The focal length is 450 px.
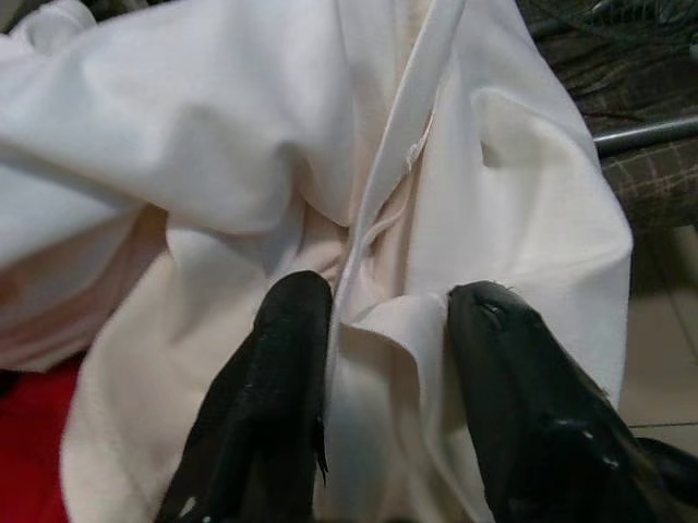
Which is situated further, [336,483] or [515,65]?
[515,65]

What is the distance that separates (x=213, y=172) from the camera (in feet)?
0.289

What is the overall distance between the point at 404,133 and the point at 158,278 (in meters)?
0.065

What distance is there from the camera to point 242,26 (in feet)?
0.297

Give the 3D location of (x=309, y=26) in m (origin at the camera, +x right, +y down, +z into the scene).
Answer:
(-0.010, -0.051, 0.097)

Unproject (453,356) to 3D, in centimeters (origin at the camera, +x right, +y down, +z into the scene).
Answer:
(2.0, 1.9, 8.9)

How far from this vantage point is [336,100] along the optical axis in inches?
3.95

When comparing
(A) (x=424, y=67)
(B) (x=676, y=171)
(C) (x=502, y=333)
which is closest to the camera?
(C) (x=502, y=333)

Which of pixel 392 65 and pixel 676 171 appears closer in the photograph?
pixel 392 65

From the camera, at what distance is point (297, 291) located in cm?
8.8

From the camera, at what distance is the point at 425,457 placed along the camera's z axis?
3.43 inches

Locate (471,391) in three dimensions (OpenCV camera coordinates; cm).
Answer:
(2.0, 2.3, 7.7)

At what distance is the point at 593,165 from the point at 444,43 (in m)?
0.059

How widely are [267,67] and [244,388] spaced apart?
0.211ft

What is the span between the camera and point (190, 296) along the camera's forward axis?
0.097m

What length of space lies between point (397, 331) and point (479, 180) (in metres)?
0.054

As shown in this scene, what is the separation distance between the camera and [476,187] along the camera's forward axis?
117mm

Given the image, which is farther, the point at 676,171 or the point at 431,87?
the point at 676,171

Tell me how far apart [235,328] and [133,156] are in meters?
0.043

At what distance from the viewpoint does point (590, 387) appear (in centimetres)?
6.5

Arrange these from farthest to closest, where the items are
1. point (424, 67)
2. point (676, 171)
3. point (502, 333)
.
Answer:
point (676, 171) > point (424, 67) > point (502, 333)

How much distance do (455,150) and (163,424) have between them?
0.092 m

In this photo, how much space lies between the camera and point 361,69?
4.21 inches
